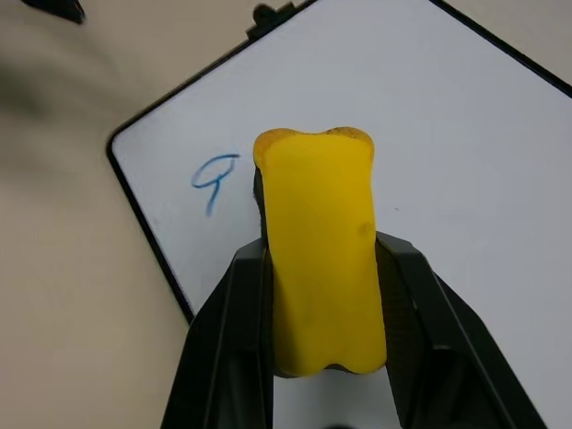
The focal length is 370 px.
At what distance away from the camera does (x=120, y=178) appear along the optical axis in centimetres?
19.7

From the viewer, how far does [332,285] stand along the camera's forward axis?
8.7 centimetres

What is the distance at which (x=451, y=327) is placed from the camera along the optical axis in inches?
2.53

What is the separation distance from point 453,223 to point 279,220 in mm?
106

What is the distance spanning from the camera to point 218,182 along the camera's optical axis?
186 millimetres

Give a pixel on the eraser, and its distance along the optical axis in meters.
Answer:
(321, 262), 0.088 meters

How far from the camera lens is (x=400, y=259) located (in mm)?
81

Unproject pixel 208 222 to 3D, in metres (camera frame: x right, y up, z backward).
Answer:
(-0.038, -0.004, -0.181)

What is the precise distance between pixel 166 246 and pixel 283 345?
11.3 cm

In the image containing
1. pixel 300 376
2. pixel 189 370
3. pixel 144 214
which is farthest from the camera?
pixel 144 214

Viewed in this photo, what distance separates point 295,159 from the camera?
3.72 inches

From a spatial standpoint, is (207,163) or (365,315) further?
(207,163)

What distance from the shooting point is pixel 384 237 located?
0.10m

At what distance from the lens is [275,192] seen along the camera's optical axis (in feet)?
0.31

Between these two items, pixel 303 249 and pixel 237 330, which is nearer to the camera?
pixel 237 330

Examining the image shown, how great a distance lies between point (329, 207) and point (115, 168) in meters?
0.15

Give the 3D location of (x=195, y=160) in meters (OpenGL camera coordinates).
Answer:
(-0.048, 0.029, -0.193)
